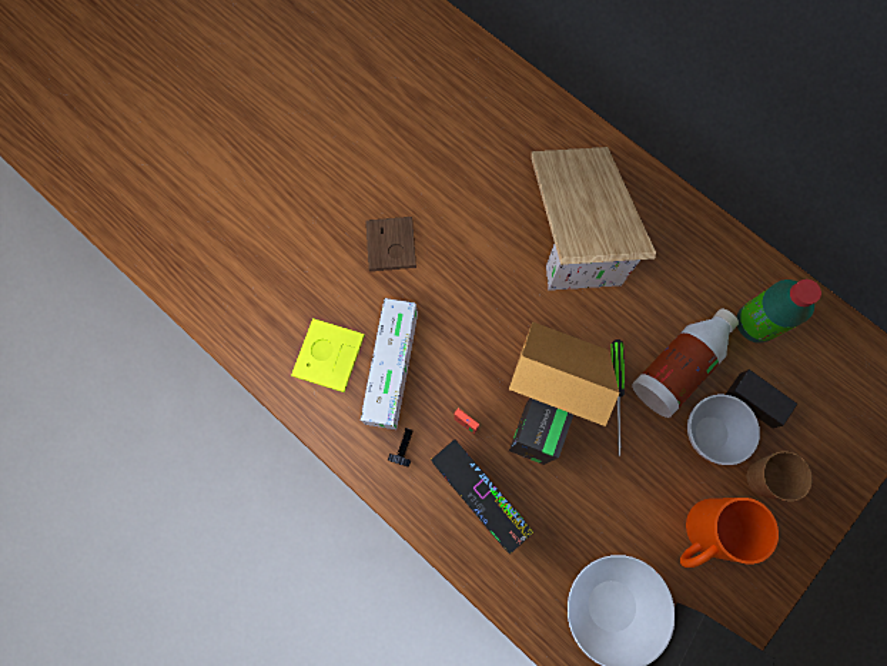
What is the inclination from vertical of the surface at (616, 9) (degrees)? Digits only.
0

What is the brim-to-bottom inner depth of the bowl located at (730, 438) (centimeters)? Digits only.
4.3

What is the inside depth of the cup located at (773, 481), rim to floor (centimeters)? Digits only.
5.8

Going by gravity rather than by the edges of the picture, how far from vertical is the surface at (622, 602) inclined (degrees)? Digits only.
90

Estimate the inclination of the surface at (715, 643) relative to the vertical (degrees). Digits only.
90

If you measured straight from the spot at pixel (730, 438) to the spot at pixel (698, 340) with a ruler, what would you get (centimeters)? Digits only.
13.8

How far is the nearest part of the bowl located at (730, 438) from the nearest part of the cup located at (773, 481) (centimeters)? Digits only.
1.4

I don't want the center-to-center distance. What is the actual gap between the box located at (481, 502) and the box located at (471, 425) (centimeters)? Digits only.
2.6

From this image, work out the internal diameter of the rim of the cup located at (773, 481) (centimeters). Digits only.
5.5

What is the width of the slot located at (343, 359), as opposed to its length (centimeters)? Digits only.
1.8

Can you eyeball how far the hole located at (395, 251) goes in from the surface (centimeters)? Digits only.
0.6

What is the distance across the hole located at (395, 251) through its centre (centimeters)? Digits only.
2.2

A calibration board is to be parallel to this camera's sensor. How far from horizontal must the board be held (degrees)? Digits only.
14

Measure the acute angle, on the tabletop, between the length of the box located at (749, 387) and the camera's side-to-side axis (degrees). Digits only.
38

